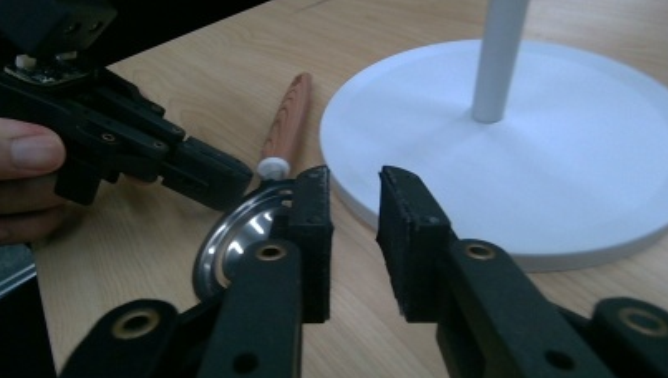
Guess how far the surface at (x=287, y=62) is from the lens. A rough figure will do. 13 inches
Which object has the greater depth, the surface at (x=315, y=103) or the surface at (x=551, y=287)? the surface at (x=315, y=103)
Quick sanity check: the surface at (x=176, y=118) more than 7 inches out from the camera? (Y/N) Y
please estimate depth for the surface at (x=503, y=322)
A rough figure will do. 2 inches
